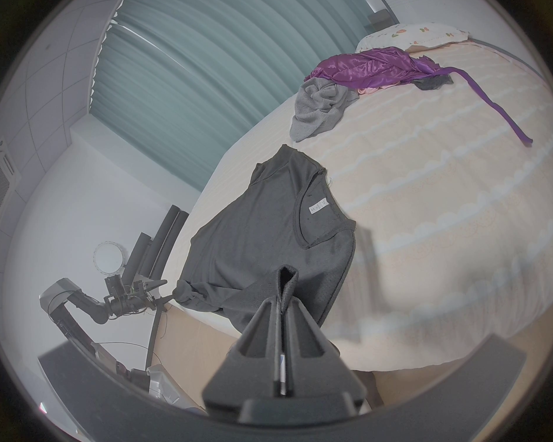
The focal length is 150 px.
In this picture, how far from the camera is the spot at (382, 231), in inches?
5.9 in
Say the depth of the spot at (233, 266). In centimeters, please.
30.4 cm
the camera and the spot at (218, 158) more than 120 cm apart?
yep
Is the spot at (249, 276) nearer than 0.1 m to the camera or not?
nope
